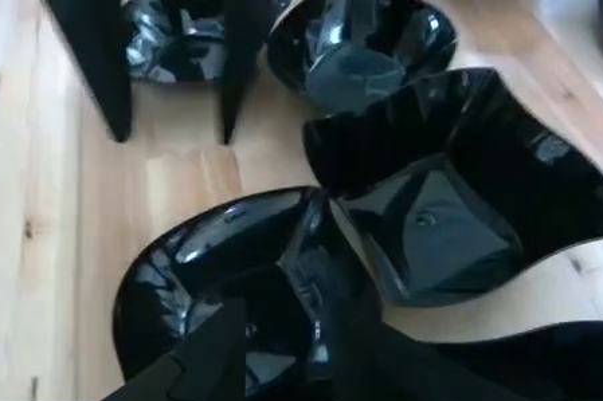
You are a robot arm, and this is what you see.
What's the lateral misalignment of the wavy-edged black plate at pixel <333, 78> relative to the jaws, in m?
right by 0.030 metres

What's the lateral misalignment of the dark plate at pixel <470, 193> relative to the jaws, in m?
right by 0.081 metres

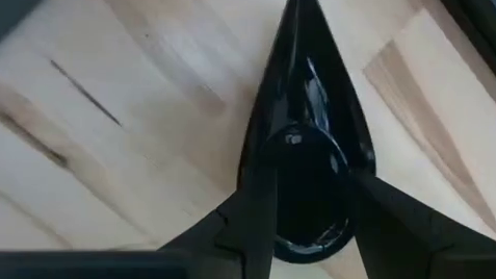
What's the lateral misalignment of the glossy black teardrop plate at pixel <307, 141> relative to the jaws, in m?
left by 0.003 metres

